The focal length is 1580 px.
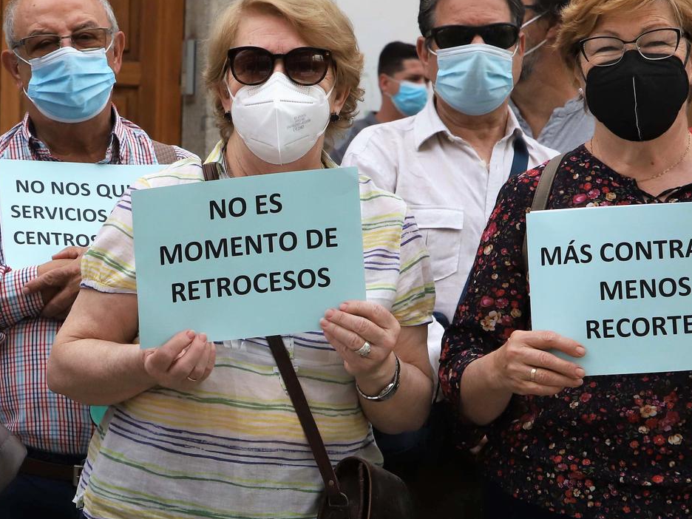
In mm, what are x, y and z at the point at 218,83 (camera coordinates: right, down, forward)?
(-262, -363, 3241)

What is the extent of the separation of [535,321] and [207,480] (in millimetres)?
711

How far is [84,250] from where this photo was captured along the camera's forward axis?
139 inches

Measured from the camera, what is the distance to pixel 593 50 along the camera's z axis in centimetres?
332

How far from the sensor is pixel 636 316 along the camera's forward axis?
3098 millimetres

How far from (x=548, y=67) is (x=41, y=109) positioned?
5.30 feet

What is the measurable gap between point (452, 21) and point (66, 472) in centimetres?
149

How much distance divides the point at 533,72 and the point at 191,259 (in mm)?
2125

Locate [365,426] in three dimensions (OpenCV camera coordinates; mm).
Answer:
(37, 326, 3110)

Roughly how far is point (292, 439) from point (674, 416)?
75cm

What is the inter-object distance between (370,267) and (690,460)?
2.38ft

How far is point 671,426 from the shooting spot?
10.3 feet

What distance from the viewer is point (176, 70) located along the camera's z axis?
26.7ft

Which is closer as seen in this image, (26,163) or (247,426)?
(247,426)

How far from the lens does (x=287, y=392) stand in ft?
9.79

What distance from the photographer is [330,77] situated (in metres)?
3.20

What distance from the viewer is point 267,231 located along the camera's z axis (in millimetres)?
2904

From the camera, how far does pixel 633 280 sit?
312 centimetres

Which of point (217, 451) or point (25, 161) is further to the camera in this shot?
point (25, 161)

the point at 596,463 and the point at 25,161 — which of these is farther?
the point at 25,161

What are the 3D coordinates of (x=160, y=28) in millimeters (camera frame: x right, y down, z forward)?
(-957, -1199, 8144)
